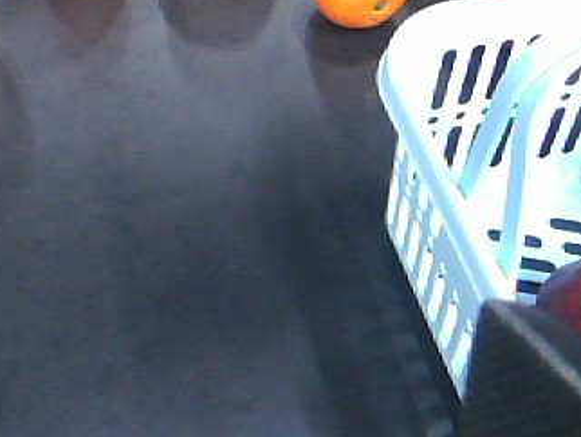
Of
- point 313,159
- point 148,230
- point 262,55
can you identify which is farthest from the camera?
point 262,55

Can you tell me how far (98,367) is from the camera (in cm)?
49.3

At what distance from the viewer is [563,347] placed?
106mm

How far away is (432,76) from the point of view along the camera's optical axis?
480 mm

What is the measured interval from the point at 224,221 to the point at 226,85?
0.375 feet

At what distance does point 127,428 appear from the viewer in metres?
0.476

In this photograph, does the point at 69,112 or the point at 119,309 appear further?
the point at 69,112

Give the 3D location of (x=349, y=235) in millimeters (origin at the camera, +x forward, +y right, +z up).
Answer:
(556, 35, -10)

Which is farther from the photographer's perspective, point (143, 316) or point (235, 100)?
point (235, 100)

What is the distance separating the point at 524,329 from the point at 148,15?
0.583m

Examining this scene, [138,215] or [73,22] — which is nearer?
[138,215]

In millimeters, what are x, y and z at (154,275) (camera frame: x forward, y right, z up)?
(528, -81, -34)

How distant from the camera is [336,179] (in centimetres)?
58.0

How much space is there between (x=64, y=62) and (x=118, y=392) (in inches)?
9.98

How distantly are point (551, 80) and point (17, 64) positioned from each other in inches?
15.98

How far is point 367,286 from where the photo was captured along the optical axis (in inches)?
21.17

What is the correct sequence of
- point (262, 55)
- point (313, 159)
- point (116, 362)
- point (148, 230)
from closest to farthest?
point (116, 362)
point (148, 230)
point (313, 159)
point (262, 55)

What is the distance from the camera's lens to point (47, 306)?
0.510m

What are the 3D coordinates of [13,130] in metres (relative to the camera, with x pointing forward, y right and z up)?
(0.580, -0.185, 0.058)

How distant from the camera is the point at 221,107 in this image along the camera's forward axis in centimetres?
60.7

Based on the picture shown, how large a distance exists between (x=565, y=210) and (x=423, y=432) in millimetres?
175

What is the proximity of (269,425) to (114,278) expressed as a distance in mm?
123

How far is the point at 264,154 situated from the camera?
1.925 feet
